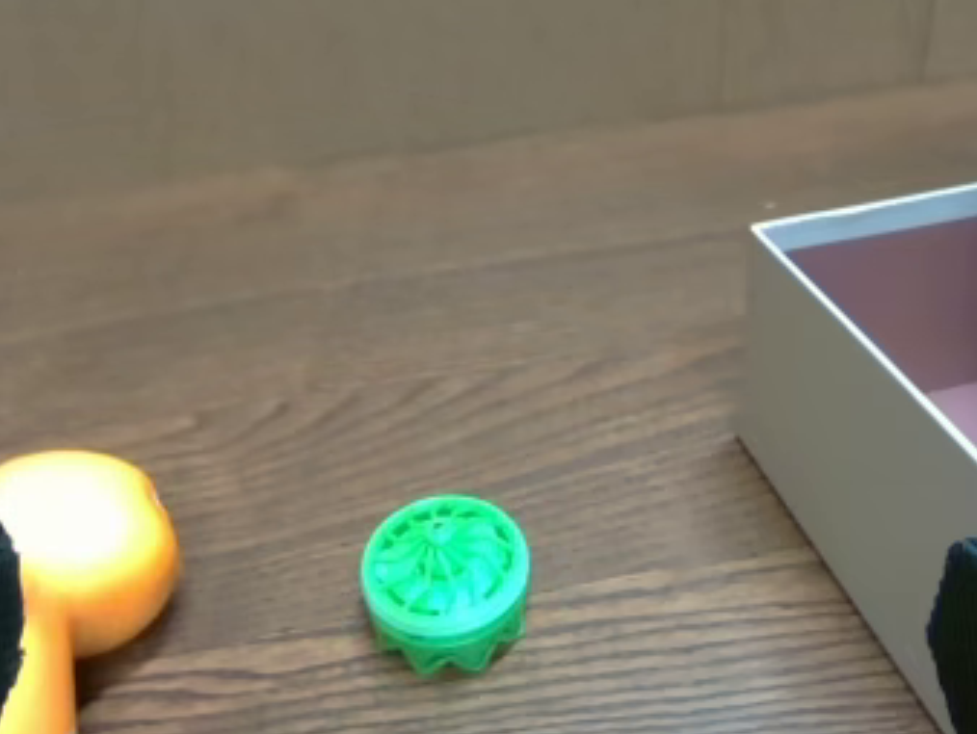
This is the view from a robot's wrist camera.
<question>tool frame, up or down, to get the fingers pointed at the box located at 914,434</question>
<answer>Down.</answer>
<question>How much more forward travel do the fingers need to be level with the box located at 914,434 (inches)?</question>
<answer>4.6 in.</answer>
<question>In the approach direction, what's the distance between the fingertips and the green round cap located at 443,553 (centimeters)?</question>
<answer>14.2 cm.</answer>
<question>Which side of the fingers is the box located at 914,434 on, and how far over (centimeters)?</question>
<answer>Right by 10.7 cm.</answer>
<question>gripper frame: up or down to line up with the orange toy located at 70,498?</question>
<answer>Down.</answer>
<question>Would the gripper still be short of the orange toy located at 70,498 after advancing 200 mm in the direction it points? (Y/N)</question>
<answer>N.</answer>
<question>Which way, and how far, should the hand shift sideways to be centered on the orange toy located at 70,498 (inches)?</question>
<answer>Left by 4.7 in.</answer>
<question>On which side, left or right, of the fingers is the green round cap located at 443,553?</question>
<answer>Left.</answer>
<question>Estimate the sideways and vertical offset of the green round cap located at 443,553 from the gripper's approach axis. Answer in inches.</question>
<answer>Left by 0.5 in; down by 5.5 in.</answer>
